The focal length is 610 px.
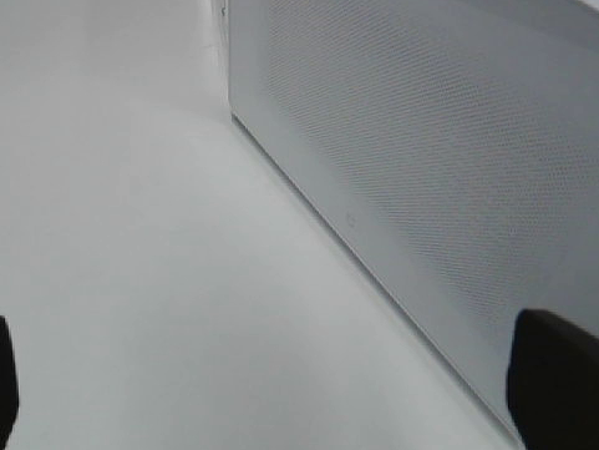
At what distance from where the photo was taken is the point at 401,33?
0.310 m

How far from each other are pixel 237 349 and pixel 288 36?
207mm

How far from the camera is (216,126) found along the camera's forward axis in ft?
1.740

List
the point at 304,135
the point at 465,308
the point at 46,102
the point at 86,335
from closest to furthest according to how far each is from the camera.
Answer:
the point at 465,308 < the point at 86,335 < the point at 304,135 < the point at 46,102

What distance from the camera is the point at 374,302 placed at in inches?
16.87

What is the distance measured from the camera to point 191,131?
1.723 ft

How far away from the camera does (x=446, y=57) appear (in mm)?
292

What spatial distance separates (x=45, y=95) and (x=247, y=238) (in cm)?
24.6

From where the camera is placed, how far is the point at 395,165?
359 millimetres

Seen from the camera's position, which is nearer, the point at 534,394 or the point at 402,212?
the point at 534,394

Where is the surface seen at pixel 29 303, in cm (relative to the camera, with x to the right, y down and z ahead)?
(-18.2, 5.3, 41.1)

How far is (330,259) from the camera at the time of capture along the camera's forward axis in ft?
1.472

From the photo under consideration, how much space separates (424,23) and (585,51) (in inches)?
3.29

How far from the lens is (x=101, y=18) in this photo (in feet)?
2.047

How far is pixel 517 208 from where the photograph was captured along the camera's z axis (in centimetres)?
29.4

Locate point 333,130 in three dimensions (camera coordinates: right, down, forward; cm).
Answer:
(2.2, -6.2, 40.0)

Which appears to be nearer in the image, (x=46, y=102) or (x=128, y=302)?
(x=128, y=302)

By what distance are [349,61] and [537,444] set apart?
0.275 meters

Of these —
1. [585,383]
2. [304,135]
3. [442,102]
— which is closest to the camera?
[585,383]

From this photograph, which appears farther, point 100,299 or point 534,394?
point 100,299

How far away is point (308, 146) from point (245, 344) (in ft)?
0.475

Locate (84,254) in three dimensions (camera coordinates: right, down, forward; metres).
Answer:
(-0.155, 0.022, 0.438)

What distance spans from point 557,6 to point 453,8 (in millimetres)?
52
